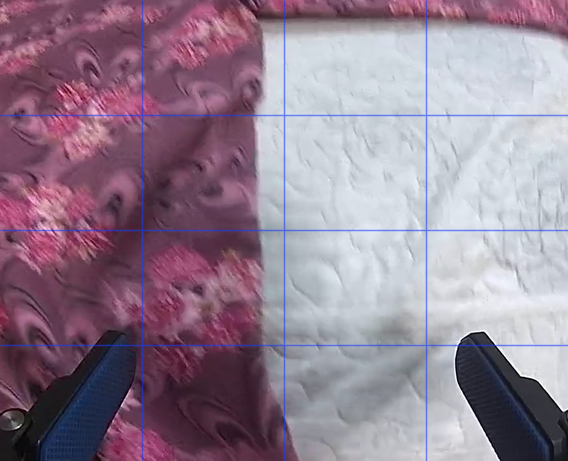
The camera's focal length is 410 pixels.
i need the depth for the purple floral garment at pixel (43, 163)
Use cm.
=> 18.7 cm
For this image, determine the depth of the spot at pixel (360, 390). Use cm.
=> 15.8 cm
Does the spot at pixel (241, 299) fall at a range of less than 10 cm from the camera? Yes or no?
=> no
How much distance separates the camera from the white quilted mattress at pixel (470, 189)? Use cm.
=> 19.7 cm
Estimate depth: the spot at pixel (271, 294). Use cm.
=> 17.7 cm
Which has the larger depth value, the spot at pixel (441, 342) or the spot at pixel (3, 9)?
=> the spot at pixel (3, 9)
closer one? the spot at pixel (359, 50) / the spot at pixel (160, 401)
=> the spot at pixel (160, 401)
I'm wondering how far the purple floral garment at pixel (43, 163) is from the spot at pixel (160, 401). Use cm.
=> 13.6 cm
